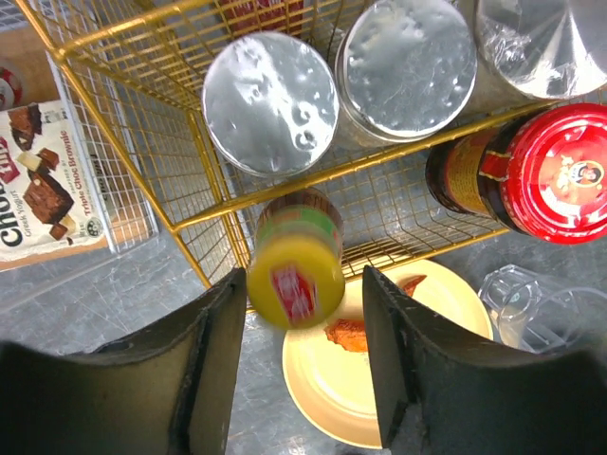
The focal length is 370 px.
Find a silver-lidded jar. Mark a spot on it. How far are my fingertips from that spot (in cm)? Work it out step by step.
Where the fingertips would meet: pixel (303, 277), depth ≈ 14.9 cm
Silver-lidded jar: pixel (270, 101), depth ≈ 14.8 cm
Ahead = object depth − fingertip depth = 14.8 − 14.9 = -0.1 cm
Right of the fingertips ≈ -1.3 cm
Down from the fingertips ≈ -7.0 cm
Distance = √(ahead² + right² + down²) = √((-0.1)² + (-1.3)² + (-7.0)²) = 7.1 cm
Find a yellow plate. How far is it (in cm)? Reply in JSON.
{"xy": [327, 378], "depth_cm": 37.3}
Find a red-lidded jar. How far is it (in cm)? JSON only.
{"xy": [529, 174], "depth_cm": 16.9}
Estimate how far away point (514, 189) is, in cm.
17.2
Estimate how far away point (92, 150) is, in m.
0.272
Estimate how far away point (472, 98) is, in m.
0.176
